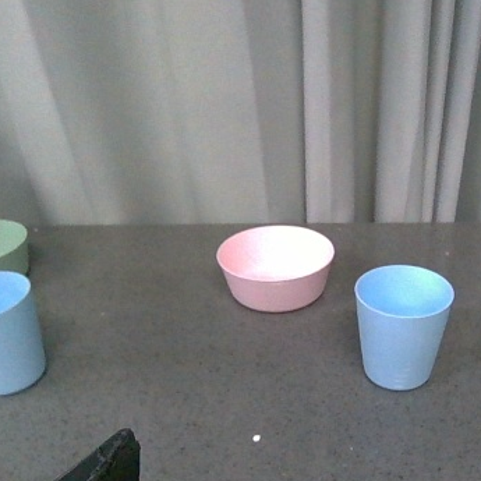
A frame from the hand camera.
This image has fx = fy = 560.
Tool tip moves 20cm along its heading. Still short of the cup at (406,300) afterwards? Yes.
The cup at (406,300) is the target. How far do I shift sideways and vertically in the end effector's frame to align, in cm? Right 6.4cm, down 15.6cm.
